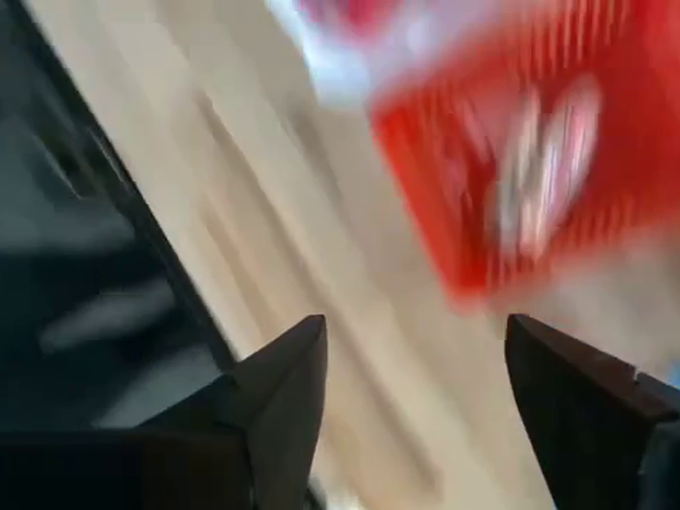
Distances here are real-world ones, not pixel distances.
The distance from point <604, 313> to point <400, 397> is 14.0 cm.
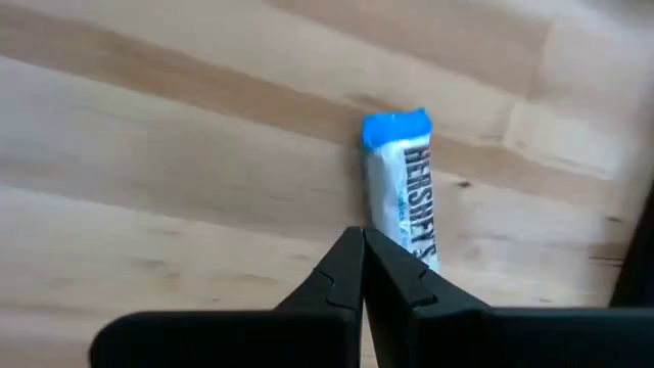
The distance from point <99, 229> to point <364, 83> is 12.0 cm.
